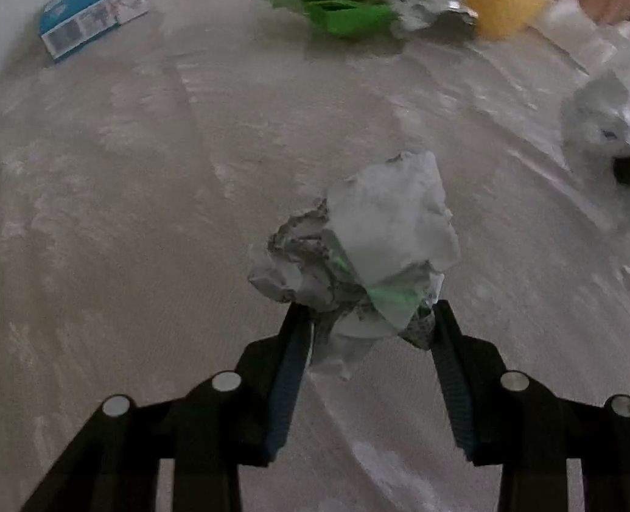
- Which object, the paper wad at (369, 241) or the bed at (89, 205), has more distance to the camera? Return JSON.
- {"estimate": "bed"}
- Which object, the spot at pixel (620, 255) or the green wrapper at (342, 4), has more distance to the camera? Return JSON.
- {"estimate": "green wrapper at (342, 4)"}
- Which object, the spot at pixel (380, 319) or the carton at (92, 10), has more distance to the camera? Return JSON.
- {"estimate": "carton at (92, 10)"}
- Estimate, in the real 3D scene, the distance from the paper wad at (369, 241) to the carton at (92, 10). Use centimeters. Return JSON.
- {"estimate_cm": 32.9}
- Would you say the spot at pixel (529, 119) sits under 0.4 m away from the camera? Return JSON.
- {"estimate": true}
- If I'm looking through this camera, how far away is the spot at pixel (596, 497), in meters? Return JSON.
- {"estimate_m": 0.046}
